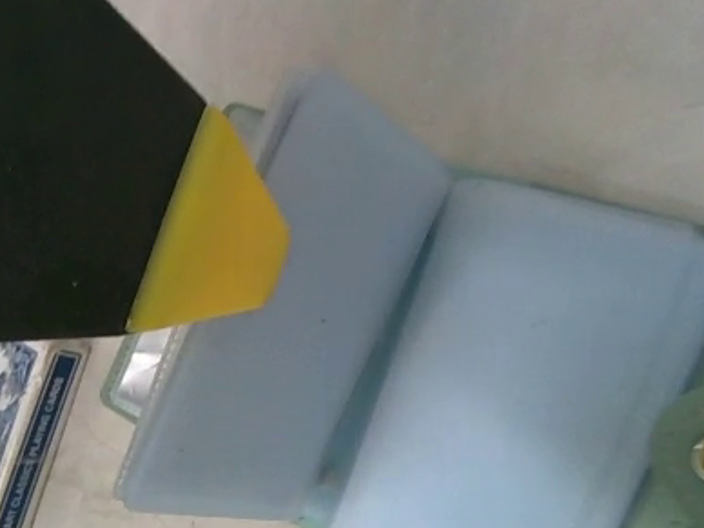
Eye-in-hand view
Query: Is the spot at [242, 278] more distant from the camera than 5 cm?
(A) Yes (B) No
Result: A
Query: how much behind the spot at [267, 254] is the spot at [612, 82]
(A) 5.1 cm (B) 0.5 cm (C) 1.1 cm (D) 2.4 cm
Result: A
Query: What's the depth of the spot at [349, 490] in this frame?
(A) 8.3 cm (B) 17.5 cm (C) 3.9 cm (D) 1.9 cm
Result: B
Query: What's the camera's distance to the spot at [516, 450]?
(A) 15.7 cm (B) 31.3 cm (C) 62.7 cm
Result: A
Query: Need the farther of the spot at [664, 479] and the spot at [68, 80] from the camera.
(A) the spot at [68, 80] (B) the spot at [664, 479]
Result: B
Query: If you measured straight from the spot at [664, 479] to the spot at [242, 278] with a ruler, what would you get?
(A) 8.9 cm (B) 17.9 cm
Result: A
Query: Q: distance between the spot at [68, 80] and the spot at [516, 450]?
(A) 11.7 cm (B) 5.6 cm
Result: A
